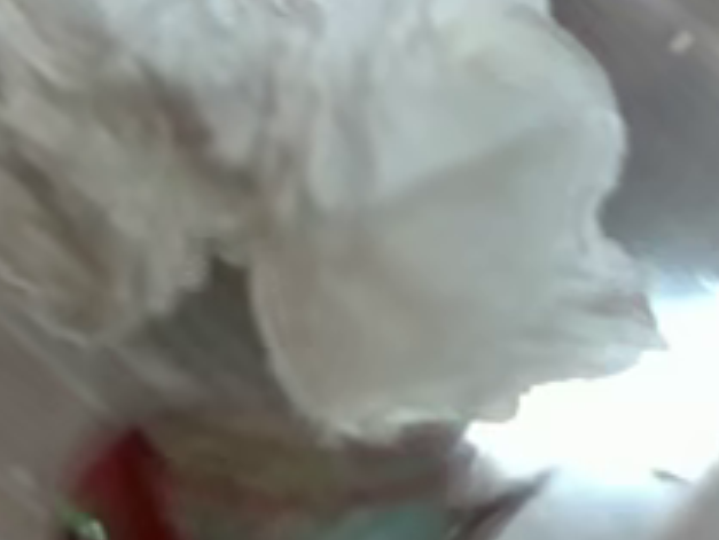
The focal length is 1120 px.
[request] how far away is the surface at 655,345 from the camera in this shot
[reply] about 0.261 meters
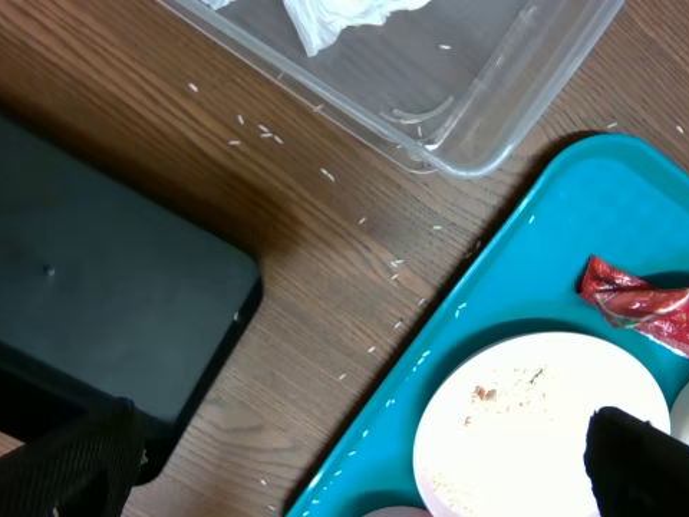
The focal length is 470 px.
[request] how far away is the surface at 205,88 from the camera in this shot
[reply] about 0.295 meters
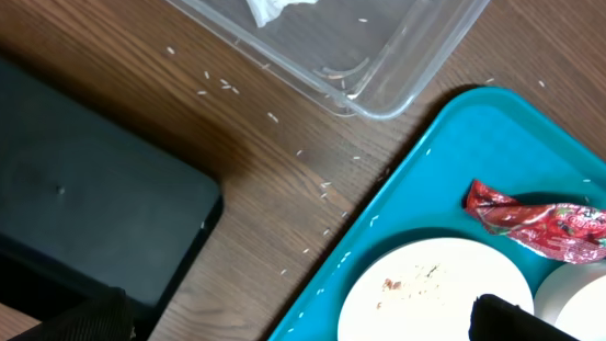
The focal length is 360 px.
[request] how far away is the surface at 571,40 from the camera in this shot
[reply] about 0.303 meters
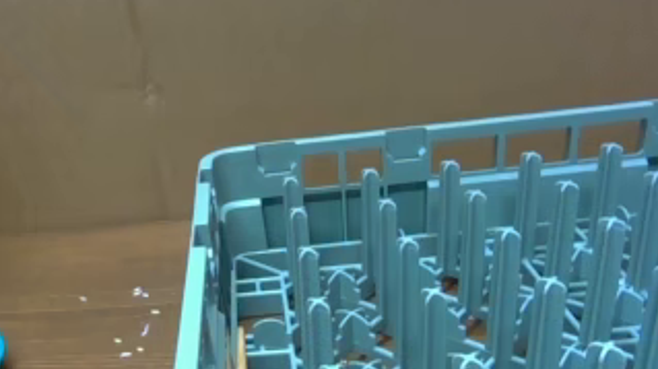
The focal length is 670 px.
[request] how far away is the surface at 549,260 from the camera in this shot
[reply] about 0.446 meters
